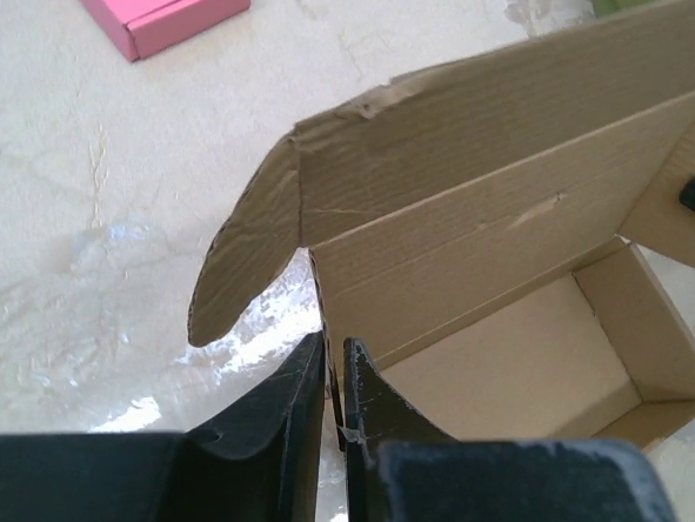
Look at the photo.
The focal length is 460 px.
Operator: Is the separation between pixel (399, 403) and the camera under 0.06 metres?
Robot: no
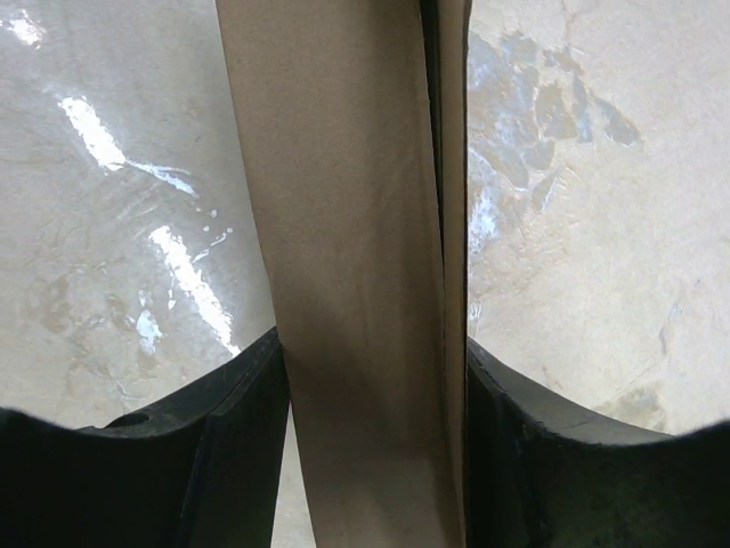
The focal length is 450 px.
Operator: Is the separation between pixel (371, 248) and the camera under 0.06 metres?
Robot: no
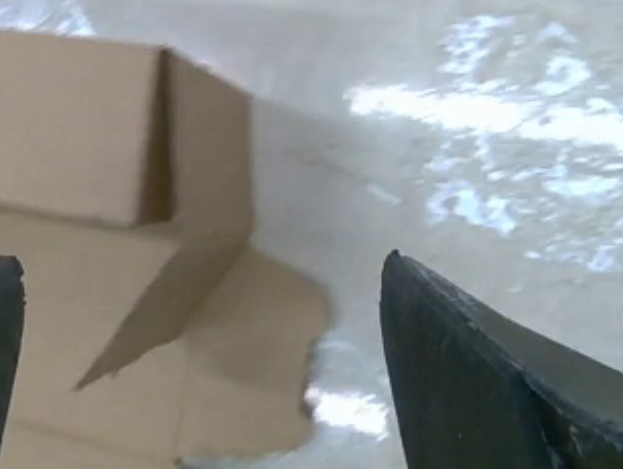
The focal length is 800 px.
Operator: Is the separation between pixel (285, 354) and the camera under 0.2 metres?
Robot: no
